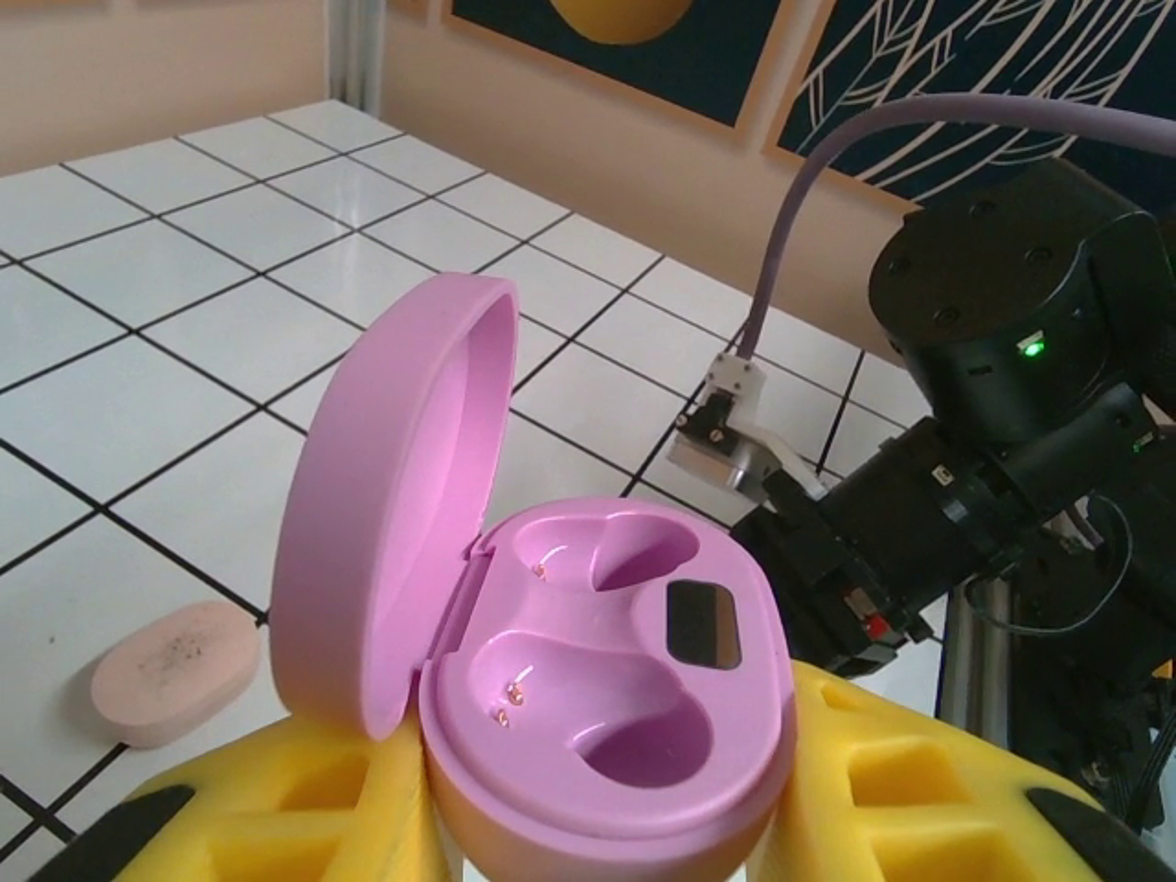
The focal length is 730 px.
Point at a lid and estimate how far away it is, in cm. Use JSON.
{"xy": [390, 491], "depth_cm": 5.7}
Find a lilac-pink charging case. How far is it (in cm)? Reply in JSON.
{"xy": [577, 791], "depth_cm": 6.4}
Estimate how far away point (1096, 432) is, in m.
0.241
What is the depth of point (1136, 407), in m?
0.238
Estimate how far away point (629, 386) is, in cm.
51.7
